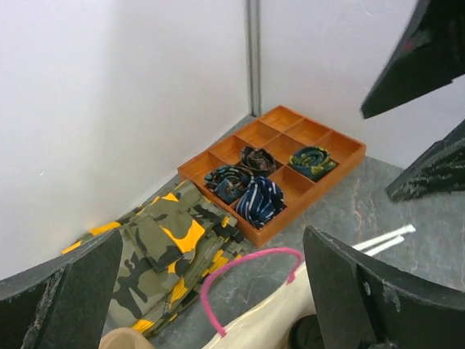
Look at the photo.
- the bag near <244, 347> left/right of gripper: right
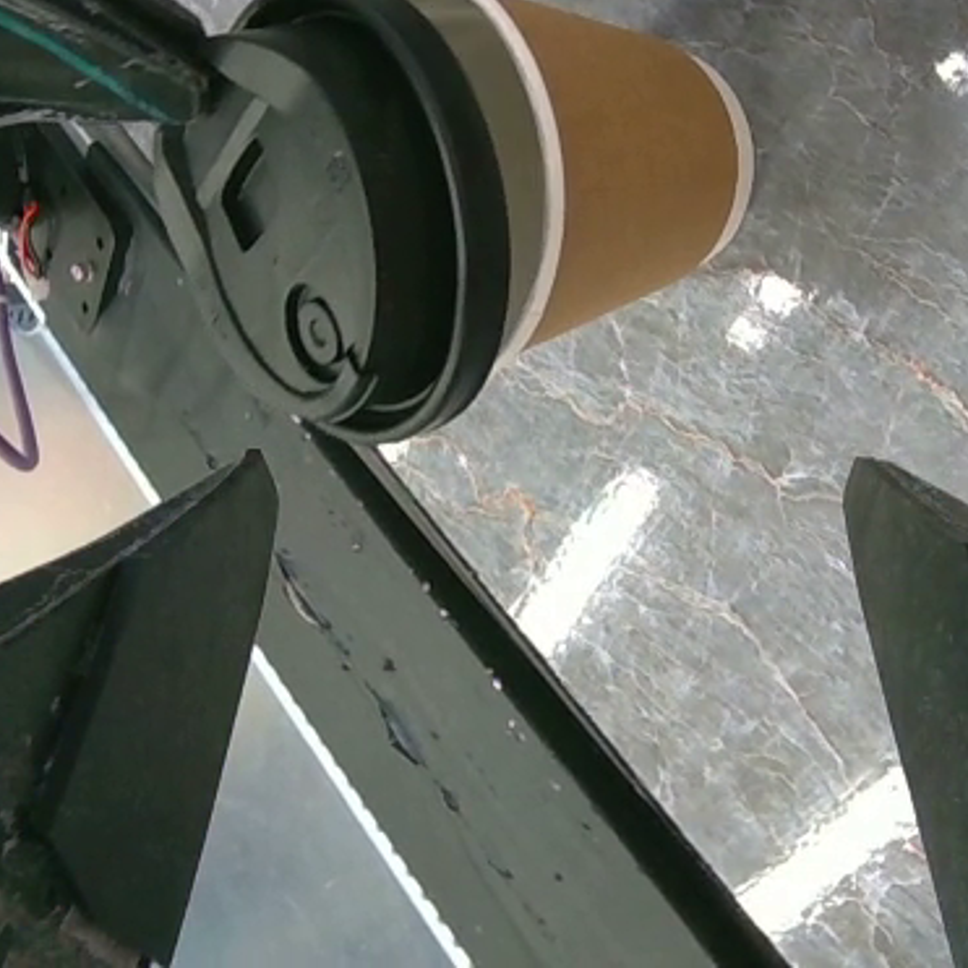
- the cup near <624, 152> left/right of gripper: right
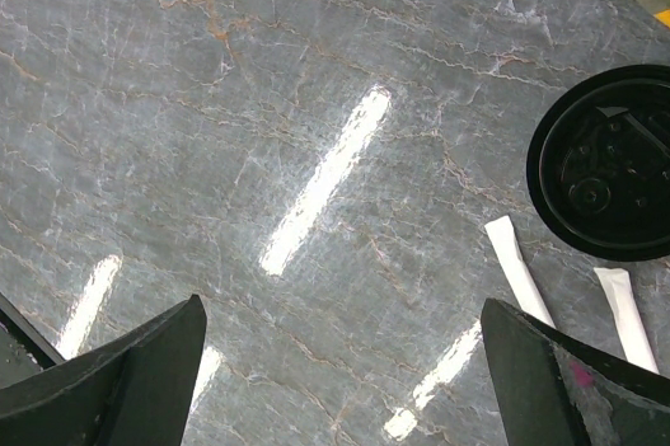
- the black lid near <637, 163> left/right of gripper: right
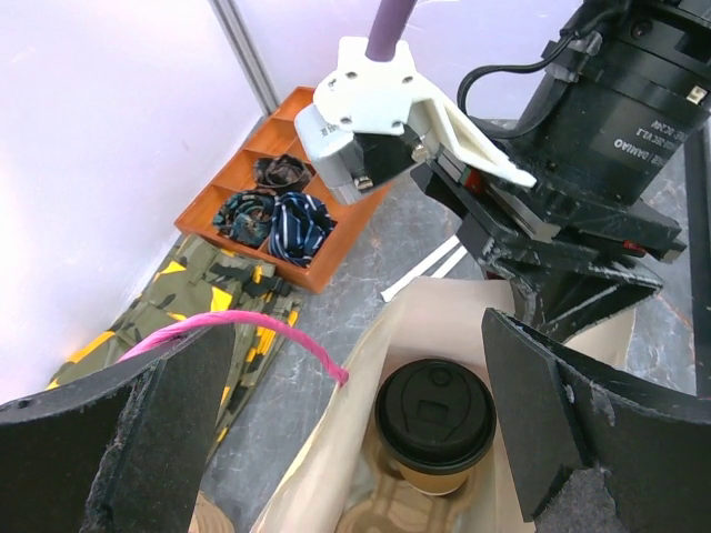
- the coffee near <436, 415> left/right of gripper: right
